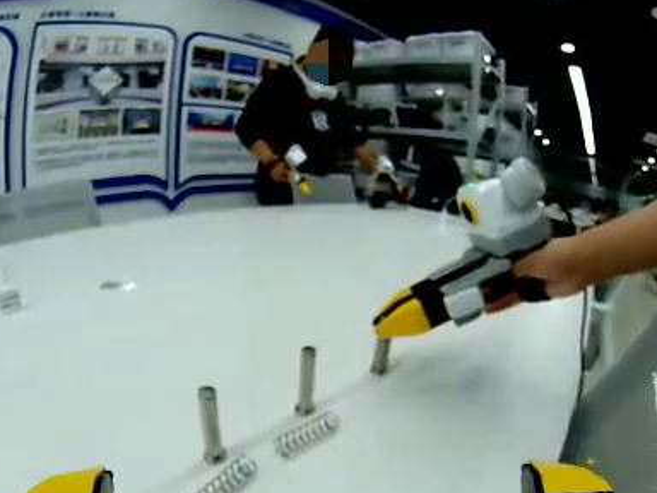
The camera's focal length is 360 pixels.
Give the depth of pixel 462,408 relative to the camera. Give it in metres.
roughly 0.285 m
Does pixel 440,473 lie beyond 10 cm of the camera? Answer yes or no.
yes
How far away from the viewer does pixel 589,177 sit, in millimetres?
roughly 4037 mm
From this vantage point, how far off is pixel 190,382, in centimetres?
roughly 29.1 cm
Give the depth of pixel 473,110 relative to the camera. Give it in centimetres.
roughly 201.9 cm
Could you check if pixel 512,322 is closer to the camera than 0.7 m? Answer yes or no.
yes
